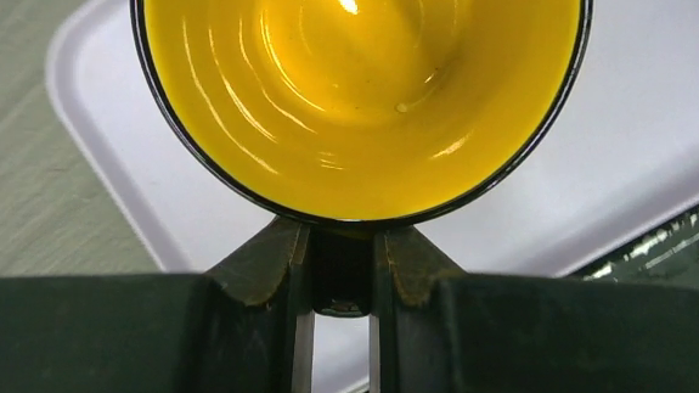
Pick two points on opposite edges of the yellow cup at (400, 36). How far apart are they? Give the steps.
Real size ≈ 8.9 cm
Edge pixels: (136, 36), (586, 36)
Size in the image = 586 - 136 = 450 px
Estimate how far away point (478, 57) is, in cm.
12.4
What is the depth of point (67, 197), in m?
0.25
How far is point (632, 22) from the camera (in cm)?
19.9
